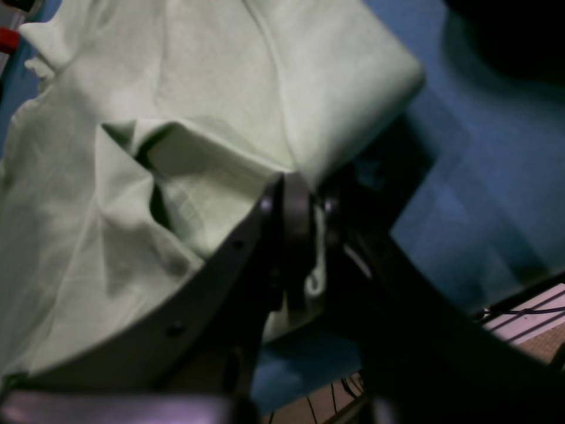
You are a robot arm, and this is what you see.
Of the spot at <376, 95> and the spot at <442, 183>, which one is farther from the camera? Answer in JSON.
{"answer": "spot at <442, 183>"}
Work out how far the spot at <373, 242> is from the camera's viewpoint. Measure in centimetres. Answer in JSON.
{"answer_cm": 8.2}
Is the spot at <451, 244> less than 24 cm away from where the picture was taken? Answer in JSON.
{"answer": true}
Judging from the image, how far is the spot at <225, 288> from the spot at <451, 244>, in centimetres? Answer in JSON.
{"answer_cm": 8.7}
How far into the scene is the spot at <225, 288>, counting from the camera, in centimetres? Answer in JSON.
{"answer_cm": 6.9}
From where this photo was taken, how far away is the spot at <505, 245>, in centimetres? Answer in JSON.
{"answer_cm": 10.4}
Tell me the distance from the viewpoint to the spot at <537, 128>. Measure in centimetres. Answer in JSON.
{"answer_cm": 10.2}
